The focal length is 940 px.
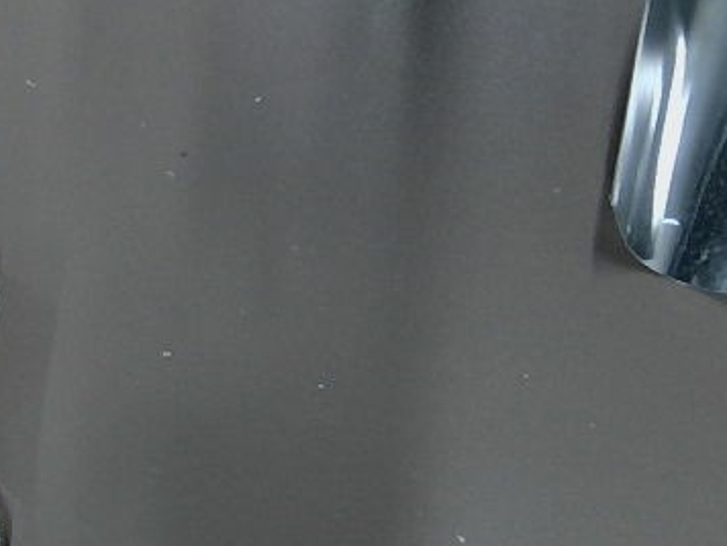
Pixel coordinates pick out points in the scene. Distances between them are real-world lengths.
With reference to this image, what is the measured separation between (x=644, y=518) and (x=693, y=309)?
71 mm

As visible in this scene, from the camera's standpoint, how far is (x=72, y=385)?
334 millimetres

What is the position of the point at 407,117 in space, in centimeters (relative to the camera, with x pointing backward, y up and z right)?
(-33.1, 5.5, 1.5)

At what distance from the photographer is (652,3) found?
29.6cm

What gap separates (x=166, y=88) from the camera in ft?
1.103

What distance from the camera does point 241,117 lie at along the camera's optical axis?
1.097ft

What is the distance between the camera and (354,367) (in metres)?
0.329

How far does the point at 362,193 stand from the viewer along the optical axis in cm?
33.1

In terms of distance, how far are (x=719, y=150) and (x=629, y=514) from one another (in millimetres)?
122

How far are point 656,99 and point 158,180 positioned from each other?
171 mm

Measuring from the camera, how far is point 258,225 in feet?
1.091

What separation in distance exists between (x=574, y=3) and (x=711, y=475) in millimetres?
165

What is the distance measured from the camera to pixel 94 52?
33.8 centimetres

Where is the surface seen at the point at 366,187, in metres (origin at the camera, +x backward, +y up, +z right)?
(-0.331, 0.030, 0.001)

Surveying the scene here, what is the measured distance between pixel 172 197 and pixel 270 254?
1.63 inches

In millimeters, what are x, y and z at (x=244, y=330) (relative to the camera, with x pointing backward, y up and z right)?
(-331, -20, -42)

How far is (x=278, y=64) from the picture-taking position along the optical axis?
13.16 inches

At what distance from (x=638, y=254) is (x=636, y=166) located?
0.029 m
